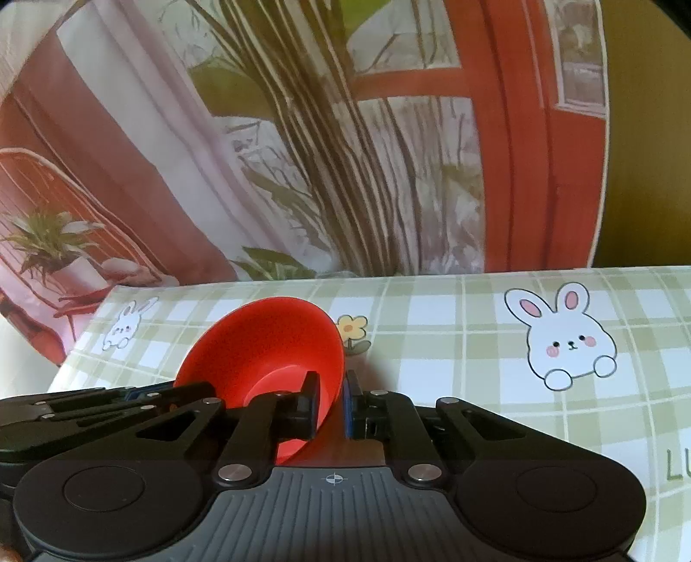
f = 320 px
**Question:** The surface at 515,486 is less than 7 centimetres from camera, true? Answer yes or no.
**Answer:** Yes

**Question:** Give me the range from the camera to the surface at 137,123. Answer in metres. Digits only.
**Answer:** 0.23

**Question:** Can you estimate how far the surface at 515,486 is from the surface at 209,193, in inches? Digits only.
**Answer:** 13

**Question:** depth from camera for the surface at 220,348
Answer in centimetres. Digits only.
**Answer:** 20

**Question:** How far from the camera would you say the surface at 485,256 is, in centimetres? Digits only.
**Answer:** 27

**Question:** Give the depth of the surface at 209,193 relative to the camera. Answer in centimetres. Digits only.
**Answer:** 29

